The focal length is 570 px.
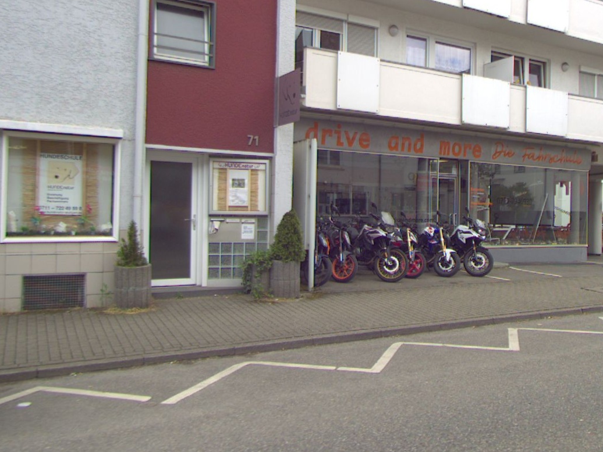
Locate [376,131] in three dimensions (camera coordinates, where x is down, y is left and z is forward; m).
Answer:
(-2.18, -1.82, 13.60)

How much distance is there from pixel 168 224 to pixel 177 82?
3368mm

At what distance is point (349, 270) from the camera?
11.3 meters

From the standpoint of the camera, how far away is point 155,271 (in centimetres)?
939

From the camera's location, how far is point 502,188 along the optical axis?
779 inches

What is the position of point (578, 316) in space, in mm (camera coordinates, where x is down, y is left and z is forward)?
(1269, -4017, 8087)

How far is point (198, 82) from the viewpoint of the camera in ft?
30.0

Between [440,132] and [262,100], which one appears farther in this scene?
[440,132]

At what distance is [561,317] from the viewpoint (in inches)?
321

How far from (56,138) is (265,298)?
377 cm

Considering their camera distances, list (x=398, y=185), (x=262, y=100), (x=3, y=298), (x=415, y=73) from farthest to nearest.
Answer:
1. (x=398, y=185)
2. (x=415, y=73)
3. (x=262, y=100)
4. (x=3, y=298)

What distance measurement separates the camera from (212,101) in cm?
928

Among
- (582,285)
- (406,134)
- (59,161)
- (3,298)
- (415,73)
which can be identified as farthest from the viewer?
(406,134)

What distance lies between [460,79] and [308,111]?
147 inches

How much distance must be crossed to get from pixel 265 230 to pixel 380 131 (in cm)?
510

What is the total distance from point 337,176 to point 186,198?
34.5ft

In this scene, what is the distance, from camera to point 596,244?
20180 mm

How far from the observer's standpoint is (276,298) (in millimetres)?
8662

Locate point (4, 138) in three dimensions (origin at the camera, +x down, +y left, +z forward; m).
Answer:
(-1.18, 4.12, 8.29)

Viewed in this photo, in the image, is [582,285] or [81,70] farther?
[582,285]

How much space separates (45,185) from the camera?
8479mm

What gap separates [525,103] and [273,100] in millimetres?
7764
